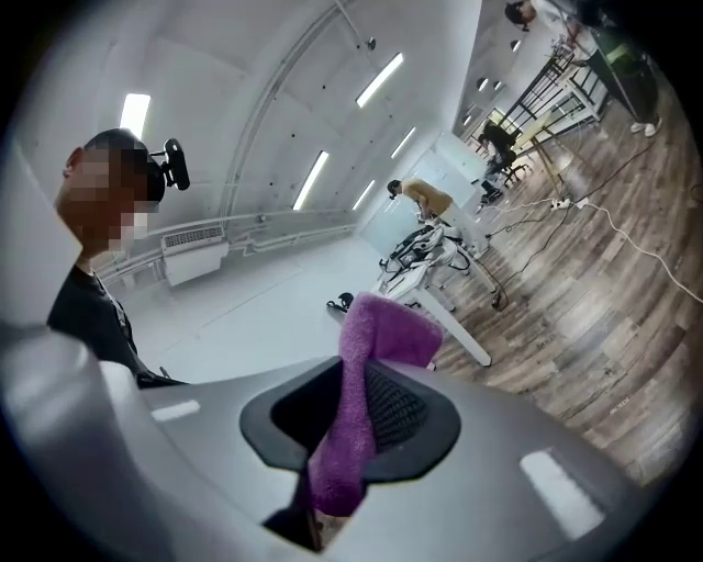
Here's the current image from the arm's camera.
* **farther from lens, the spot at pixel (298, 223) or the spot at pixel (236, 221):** the spot at pixel (298, 223)
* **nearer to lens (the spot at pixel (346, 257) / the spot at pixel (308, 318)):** the spot at pixel (308, 318)
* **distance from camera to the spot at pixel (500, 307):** 1.02 m
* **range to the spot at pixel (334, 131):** 2.81 m
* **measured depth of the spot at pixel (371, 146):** 4.23 m
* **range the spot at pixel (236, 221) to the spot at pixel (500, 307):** 3.72 m
